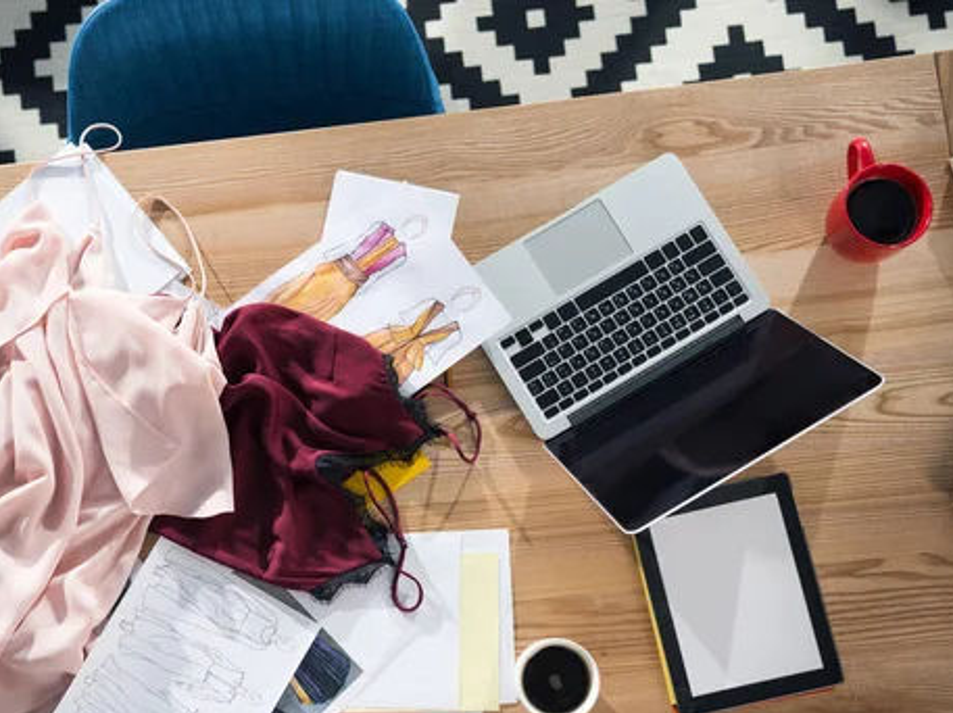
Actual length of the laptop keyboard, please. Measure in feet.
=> 0.9 feet
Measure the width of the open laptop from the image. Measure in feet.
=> 1.1 feet
